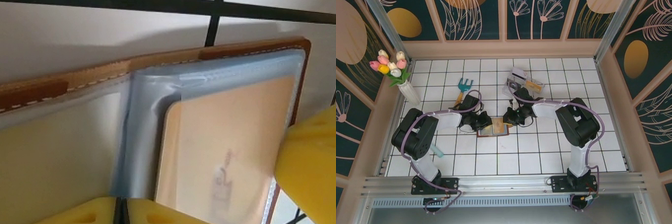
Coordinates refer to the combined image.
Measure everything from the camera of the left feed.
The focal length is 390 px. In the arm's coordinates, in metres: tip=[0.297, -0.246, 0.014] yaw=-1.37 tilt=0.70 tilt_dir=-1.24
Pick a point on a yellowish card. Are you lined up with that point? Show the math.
Yellowish card: pixel (222, 141)
Going straight down, the gripper lands at: (106, 202)
Gap right in the image ~ 0.031 m
Gap up in the image ~ 0.010 m
Image right, in the arm's axes = (cos(yaw), sin(yaw)) = (cos(-1.37), sin(-1.37)) = (0.199, -0.980)
Image up, in the arm's axes = (-sin(yaw), cos(yaw)) = (0.980, 0.199)
Move = gap right * image right + gap up * image up = 0.031 * (0.199, -0.980) + 0.010 * (0.980, 0.199) = (0.016, -0.028) m
Target = tip + move = (0.297, -0.246) + (0.016, -0.028) = (0.313, -0.274) m
Distance to move = sqrt(0.016**2 + (-0.028)**2) = 0.032 m
Lined up (within 0.02 m)? 0.032 >= 0.02, so no
